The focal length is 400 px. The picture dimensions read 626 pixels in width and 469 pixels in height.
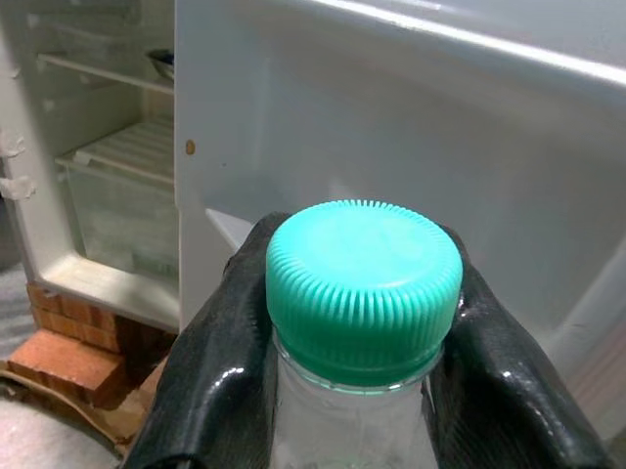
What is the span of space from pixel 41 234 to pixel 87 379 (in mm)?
318

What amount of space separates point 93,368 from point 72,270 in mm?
218

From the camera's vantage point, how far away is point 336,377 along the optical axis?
61 millimetres

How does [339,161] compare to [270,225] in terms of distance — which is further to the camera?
[339,161]

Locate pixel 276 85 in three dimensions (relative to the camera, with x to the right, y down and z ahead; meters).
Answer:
(-0.031, -0.132, 0.357)

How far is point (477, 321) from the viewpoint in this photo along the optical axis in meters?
0.062

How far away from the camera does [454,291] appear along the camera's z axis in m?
0.061

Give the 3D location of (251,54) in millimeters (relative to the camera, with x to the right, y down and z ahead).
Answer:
(-52, -155, 345)

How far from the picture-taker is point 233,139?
38.9 cm

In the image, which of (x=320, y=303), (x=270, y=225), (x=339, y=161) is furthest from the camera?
(x=339, y=161)

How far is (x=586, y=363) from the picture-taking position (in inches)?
7.62

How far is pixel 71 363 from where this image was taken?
0.848m

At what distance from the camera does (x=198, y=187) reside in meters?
0.403

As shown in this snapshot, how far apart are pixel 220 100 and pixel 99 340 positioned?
29.04 inches

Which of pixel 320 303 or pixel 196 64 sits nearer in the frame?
pixel 320 303

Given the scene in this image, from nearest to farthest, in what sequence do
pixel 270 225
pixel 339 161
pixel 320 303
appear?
1. pixel 320 303
2. pixel 270 225
3. pixel 339 161

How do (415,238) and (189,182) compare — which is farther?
(189,182)

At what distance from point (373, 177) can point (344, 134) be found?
0.042m

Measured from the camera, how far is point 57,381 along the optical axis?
2.701ft

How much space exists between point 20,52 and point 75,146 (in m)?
0.194

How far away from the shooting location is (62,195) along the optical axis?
76.7cm

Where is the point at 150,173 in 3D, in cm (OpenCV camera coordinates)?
(-28.7, -10.2, 70.4)

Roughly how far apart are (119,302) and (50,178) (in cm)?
26.7
